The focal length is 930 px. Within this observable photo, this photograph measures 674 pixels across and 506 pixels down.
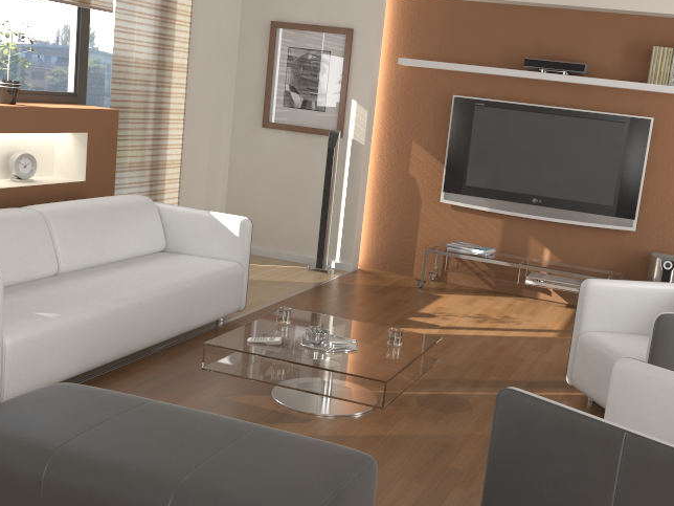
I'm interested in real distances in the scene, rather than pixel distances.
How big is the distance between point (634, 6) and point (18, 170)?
14.6 feet

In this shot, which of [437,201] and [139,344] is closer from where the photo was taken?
[139,344]

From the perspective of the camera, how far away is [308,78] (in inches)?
307

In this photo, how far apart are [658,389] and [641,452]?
2.51 ft

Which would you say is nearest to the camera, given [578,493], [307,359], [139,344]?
[578,493]

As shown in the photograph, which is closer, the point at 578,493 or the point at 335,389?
the point at 578,493

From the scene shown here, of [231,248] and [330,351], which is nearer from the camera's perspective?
[330,351]

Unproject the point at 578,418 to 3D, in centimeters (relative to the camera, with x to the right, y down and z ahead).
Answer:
(71, 49, 270)

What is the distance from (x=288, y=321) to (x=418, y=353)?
0.73m

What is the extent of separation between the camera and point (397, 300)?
6.97 meters

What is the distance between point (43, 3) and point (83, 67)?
534mm

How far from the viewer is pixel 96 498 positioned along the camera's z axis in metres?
2.80

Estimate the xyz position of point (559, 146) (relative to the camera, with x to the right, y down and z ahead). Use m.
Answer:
(1.76, -0.84, 7.25)

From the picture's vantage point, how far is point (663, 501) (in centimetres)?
251

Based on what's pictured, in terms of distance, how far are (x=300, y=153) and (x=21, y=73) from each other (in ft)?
8.40

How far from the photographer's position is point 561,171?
7274 mm

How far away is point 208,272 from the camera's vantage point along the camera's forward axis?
547 cm

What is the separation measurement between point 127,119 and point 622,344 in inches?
150

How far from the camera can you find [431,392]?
16.0 feet

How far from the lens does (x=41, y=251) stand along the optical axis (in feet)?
16.2

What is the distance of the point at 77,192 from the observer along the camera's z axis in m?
6.14

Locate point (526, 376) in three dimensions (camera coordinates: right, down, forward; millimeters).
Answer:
(1103, 717, 5320)

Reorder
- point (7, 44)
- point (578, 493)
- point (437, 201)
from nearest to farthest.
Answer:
point (578, 493) < point (7, 44) < point (437, 201)
